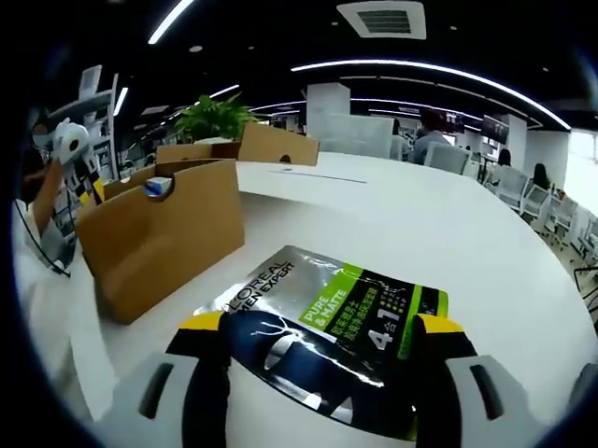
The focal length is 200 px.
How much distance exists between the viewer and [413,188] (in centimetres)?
43.4

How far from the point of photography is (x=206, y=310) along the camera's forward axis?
12.0cm

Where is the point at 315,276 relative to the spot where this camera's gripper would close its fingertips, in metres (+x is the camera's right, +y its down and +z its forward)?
(-0.010, -0.016, 0.027)

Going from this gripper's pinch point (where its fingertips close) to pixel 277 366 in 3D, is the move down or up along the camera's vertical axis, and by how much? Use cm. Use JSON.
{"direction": "down", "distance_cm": 2.0}

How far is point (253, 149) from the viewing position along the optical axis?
0.180 m

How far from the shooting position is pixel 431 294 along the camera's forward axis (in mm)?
131

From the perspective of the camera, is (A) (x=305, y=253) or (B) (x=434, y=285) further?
(A) (x=305, y=253)

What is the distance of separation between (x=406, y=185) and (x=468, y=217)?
0.670ft

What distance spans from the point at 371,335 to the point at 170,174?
0.358m

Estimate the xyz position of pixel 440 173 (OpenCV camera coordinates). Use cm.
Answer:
(55.4, -24.1, 71.5)

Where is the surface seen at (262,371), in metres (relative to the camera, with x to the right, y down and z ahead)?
(-0.028, 0.077, 0.083)

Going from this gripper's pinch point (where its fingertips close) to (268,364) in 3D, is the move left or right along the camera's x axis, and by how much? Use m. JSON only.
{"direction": "left", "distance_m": 0.036}

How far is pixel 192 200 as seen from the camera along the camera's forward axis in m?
0.139

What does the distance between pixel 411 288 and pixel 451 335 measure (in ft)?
0.238

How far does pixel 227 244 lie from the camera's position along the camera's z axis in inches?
7.20

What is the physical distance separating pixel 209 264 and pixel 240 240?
1.71 inches

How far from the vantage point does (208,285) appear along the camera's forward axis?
0.145 meters

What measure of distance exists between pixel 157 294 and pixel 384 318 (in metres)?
0.177

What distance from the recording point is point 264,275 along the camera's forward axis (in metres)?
0.155

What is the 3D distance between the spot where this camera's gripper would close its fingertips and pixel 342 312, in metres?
0.010

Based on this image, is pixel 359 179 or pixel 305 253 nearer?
pixel 305 253

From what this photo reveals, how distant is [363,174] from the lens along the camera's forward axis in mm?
543

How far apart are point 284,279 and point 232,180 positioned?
10.4 cm

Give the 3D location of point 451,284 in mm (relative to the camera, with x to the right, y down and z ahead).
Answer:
(122, 50, 139)

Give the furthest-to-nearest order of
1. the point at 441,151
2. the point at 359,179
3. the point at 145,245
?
the point at 441,151, the point at 359,179, the point at 145,245

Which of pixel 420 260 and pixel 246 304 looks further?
pixel 420 260

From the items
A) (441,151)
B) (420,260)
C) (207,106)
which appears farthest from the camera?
(441,151)
